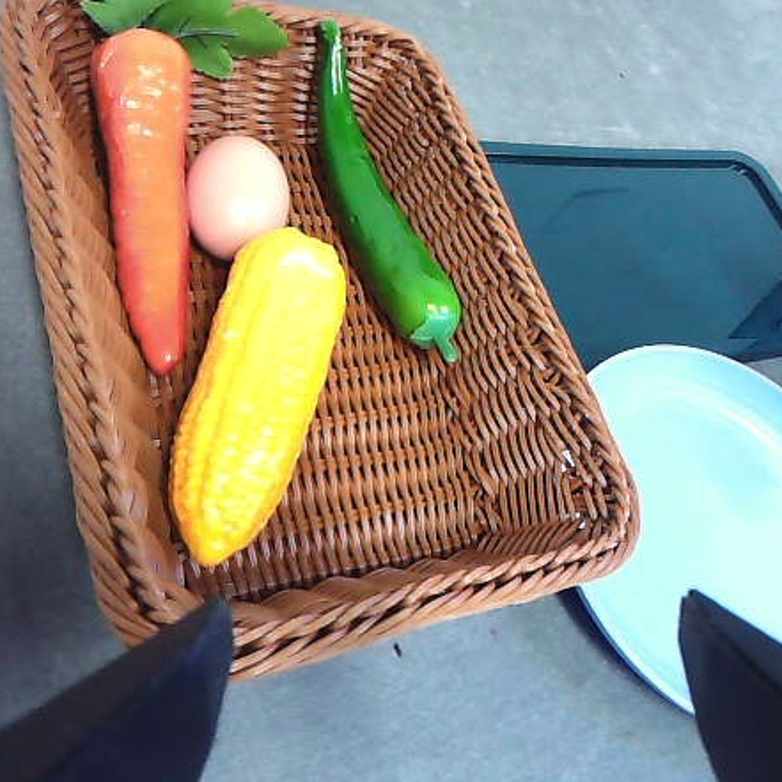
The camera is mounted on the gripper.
Operator: If a robot asked for the item further left, in the camera's view, chose wrongly, which did it take, the green pepper seen at (406, 281) or the corn? Return JSON.
Robot: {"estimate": "the green pepper"}
Operator: If we want the green pepper seen at (406, 281) and the red-orange carrot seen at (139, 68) less likely to touch, which way should the red-orange carrot be nudged sideways in the picture, left or right? Return JSON.
Robot: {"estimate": "left"}
